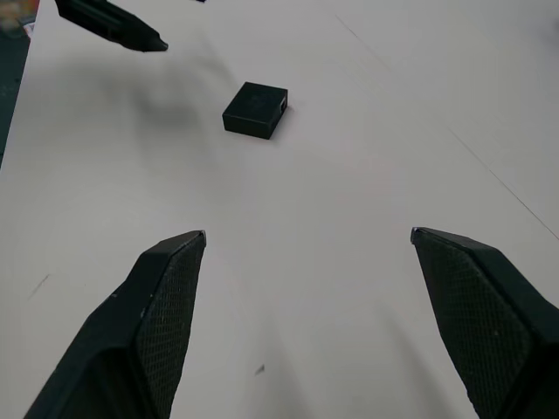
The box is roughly 47 mm across.
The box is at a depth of 297 mm.
